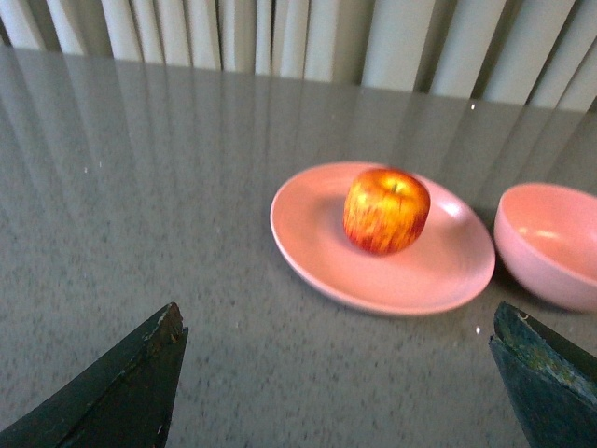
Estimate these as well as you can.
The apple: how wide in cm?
6.6 cm
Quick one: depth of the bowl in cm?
35.8 cm
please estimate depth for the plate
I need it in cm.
31.1 cm
